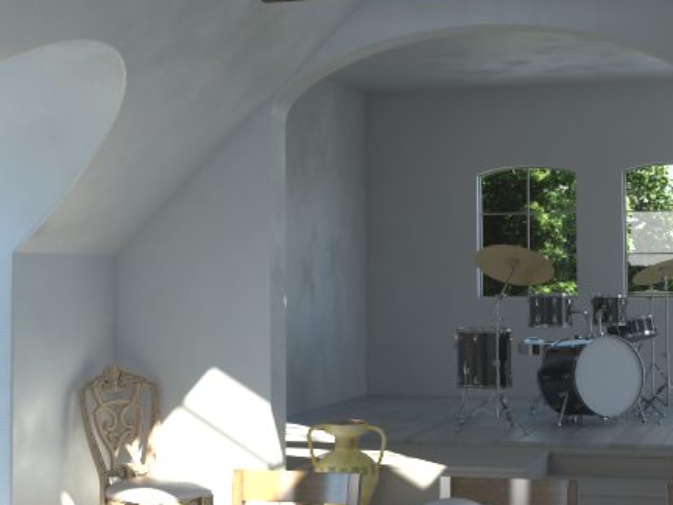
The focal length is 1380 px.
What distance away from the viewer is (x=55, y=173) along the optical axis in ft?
24.1

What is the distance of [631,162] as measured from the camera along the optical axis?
1272cm

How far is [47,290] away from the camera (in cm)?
786

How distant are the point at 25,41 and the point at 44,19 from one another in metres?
0.13

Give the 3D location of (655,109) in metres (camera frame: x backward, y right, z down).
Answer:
(-12.65, 2.96, -1.32)

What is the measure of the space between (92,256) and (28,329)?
2.69ft

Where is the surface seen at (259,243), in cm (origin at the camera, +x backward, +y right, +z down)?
(-834, -46, -5)

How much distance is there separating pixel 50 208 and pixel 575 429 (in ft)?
15.2

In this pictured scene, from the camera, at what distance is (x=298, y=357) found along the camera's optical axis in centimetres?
1171

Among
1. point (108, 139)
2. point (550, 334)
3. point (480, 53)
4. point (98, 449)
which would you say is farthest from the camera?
point (550, 334)

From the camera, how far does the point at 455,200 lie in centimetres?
1325

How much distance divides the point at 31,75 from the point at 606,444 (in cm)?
475

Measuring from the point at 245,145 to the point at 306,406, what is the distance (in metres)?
4.02

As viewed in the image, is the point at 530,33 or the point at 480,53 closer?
the point at 530,33

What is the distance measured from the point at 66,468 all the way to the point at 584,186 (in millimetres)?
6441

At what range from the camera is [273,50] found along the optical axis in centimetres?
778

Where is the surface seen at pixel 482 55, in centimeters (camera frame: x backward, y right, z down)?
(-1115, 119, -161)

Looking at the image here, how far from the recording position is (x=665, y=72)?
1213 cm

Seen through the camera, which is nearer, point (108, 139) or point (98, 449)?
point (108, 139)

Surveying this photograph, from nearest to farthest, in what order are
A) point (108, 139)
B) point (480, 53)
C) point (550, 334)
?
point (108, 139), point (480, 53), point (550, 334)

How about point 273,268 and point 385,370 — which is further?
point 385,370

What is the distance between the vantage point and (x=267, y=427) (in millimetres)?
8308

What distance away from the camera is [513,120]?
13074 millimetres
